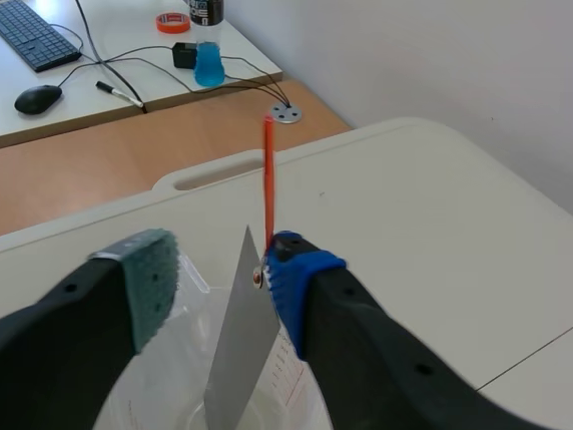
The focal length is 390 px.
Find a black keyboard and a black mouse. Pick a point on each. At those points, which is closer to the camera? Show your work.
Black keyboard: at (31, 37), depth ≈ 95.4 cm
Black mouse: at (34, 100), depth ≈ 77.1 cm
Comparison: 77.1 < 95.4
Answer: black mouse
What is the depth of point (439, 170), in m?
0.401
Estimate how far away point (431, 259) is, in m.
0.328
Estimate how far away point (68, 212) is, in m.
0.631
